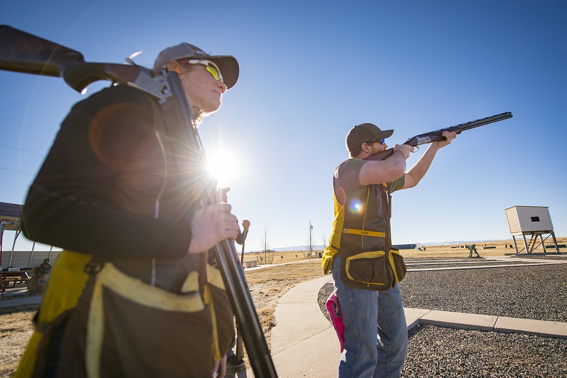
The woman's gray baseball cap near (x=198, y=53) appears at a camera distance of 104.6 cm.
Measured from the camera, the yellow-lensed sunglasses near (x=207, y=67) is 105.9 cm away.
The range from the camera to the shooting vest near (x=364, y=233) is 142.6 cm.
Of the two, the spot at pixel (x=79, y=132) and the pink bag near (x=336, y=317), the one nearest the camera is the spot at pixel (x=79, y=132).
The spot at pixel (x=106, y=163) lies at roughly 73.3 cm from the camera.
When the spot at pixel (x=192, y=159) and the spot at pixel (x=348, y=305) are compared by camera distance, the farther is the spot at pixel (x=348, y=305).
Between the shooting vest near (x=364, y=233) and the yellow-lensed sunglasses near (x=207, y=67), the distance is 96.0 cm.
